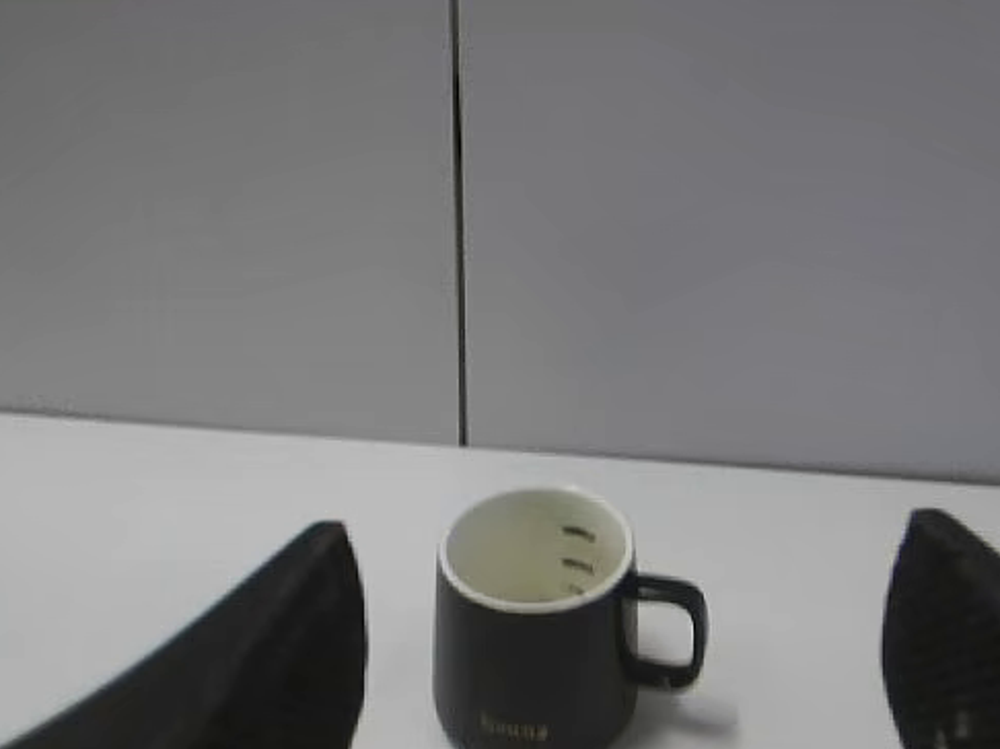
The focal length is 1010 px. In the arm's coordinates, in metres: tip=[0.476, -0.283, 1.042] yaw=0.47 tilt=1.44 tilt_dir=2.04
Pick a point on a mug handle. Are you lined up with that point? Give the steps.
Mug handle: at (682, 593)
Where the gripper would land if lowered vertically: below the picture
Error right in the picture ≈ 0.015 m
Error up in the picture ≈ 0.213 m
Picture right, in the arm's axes = (cos(yaw), sin(yaw)) = (cos(0.47), sin(0.47)) = (0.892, 0.453)
Picture up, in the arm's axes = (-sin(yaw), cos(yaw)) = (-0.453, 0.892)
Move = error right × picture right + error up × picture up = 0.015 × (0.892, 0.453) + 0.213 × (-0.453, 0.892) = (-0.083, 0.197) m
Goal = tip + move = (0.476, -0.283) + (-0.083, 0.197) = (0.393, -0.086) m
Distance to move = √((-0.083)² + 0.197²) = 0.214 m
Lined up (within 0.02 m)? 0.214 ≥ 0.02, so no
